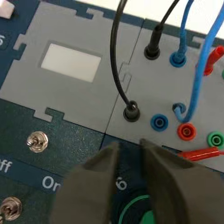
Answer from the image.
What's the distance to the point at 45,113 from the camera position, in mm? Around 166 mm.
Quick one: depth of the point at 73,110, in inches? Around 6.5 in.
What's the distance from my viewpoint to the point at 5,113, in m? Around 0.168 m.
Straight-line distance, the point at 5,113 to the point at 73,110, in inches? Around 2.3 in.
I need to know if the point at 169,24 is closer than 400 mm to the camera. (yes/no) Yes.
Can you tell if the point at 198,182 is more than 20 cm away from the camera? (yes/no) No.
